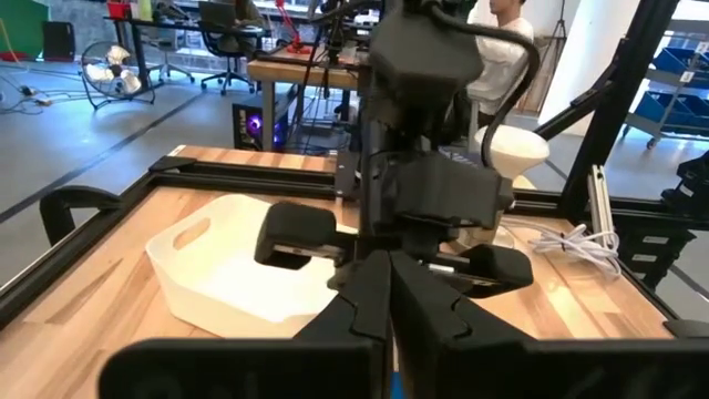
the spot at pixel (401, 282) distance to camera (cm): 8
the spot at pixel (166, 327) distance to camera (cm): 35
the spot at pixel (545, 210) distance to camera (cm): 64
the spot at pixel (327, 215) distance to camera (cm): 21
